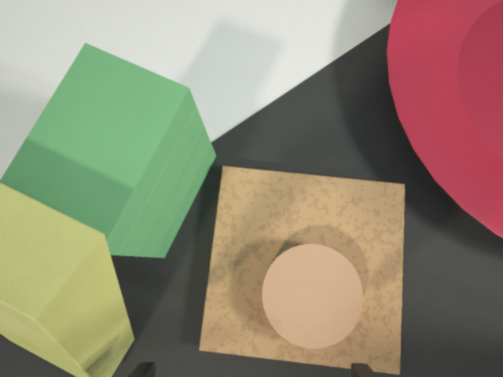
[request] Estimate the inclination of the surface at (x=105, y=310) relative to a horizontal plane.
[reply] 90°.
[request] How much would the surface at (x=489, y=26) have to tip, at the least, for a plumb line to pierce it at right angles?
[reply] 0°.
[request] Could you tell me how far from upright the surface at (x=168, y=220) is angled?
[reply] 0°.
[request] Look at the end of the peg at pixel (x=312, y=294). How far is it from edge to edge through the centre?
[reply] 5 centimetres.
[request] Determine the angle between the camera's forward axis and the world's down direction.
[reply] 12°.
